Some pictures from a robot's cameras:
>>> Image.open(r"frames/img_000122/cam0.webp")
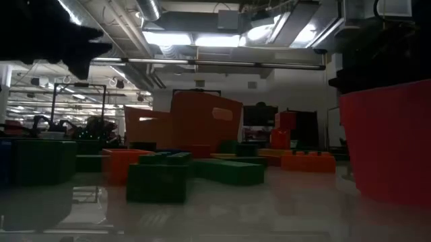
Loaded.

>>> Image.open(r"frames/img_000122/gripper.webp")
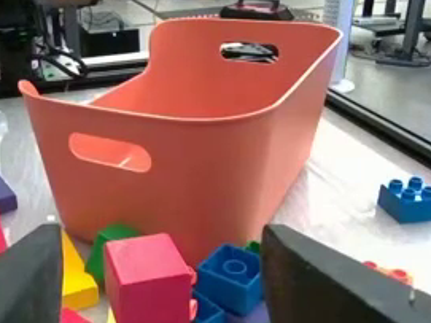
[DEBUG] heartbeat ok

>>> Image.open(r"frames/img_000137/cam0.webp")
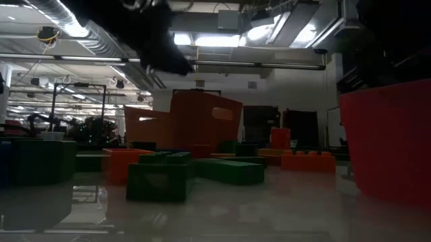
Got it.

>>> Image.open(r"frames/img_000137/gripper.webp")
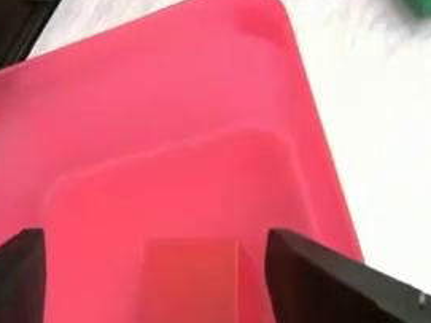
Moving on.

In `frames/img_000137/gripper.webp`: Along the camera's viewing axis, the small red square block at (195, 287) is 16 cm out.
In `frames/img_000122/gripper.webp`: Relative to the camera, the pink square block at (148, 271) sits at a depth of 21 cm.
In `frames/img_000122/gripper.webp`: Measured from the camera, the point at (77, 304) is 31 cm away.
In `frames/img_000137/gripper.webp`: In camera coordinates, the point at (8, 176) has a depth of 20 cm.
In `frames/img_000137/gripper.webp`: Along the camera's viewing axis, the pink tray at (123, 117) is 20 cm out.
